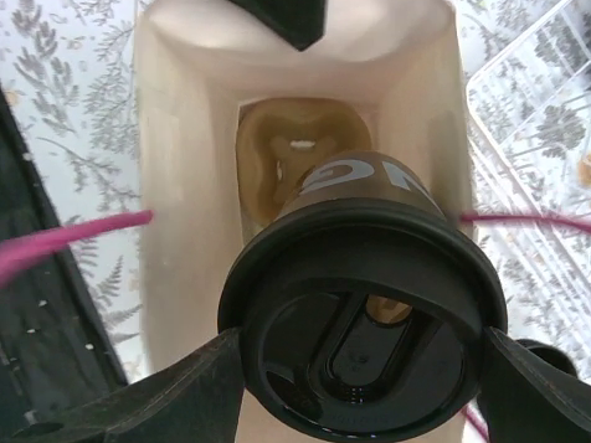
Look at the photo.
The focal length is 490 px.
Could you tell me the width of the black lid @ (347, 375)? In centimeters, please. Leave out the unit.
7.7

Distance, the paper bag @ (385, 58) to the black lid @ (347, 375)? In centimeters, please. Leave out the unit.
13.1

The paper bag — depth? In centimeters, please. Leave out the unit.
20.0

